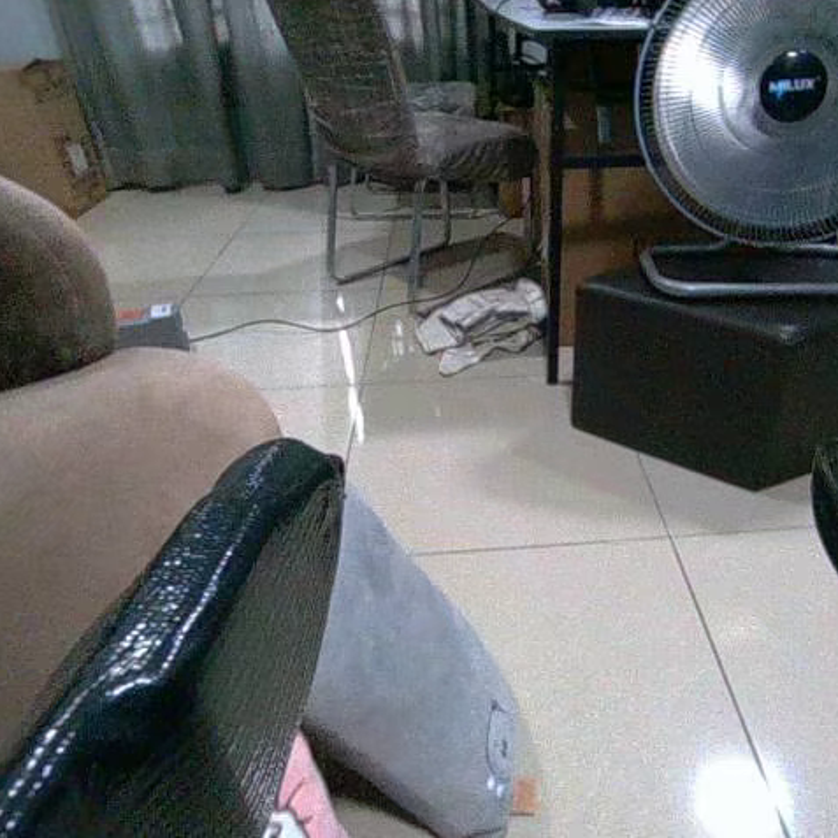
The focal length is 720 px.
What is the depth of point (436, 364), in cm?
152.7
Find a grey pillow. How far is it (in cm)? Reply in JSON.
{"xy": [411, 705], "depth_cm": 63.7}
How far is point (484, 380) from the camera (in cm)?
146.9
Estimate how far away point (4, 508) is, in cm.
59.5
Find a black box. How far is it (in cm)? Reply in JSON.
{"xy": [821, 364], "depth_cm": 106.9}
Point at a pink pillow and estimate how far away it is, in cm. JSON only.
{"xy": [306, 789], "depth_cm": 50.9}
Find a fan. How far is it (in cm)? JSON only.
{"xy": [791, 109], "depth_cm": 101.4}
